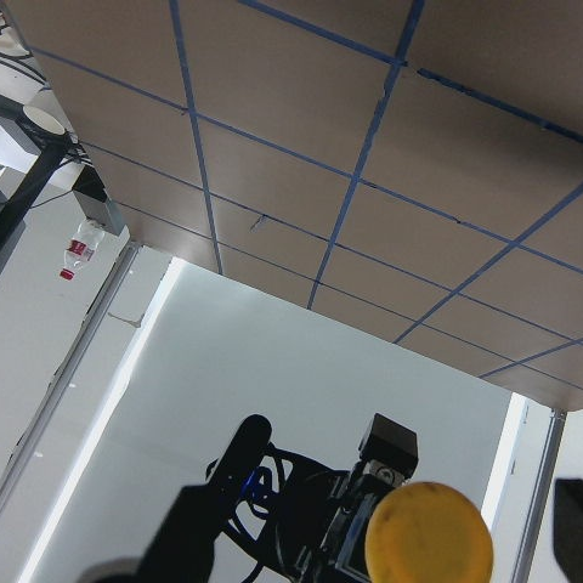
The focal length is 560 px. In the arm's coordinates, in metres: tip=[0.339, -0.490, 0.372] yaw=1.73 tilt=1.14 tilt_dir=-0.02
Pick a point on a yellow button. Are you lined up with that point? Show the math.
Yellow button: at (428, 535)
Where the gripper would land, going straight down: above the image
Gap right in the image ≈ 0.019 m
Gap up in the image ≈ -0.022 m
Image right, in the arm's axes = (cos(yaw), sin(yaw)) = (cos(1.73), sin(1.73)) = (-0.159, 0.987)
Image up, in the arm's axes = (-sin(yaw), cos(yaw)) = (-0.987, -0.159)
Move = gap right × image right + gap up × image up = 0.019 × (-0.159, 0.987) + (-0.022) × (-0.987, -0.159) = (0.019, 0.022) m
New position = tip + move = (0.339, -0.490) + (0.019, 0.022) = (0.358, -0.468) m
Distance to move = √(0.019² + 0.022²) = 0.029 m
Lined up (within 0.02 m)? 0.029 ≥ 0.02, so no
